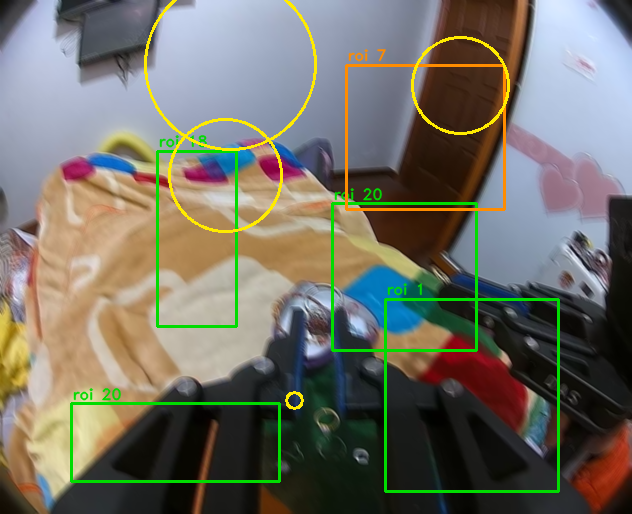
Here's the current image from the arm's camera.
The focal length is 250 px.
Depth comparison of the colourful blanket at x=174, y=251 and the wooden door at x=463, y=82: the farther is the wooden door.
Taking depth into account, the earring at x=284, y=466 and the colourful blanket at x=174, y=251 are 10.7 inches apart.
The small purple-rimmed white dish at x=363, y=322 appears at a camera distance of 9.7 inches.
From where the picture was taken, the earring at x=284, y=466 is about 5.7 inches away.
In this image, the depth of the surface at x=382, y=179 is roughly 84.2 inches.
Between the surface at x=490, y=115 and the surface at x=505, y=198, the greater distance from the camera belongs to the surface at x=490, y=115.
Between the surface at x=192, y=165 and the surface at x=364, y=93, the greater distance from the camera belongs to the surface at x=364, y=93.
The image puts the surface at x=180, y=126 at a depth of 41.7 inches.
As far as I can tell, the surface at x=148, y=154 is 40.4 inches from the camera.
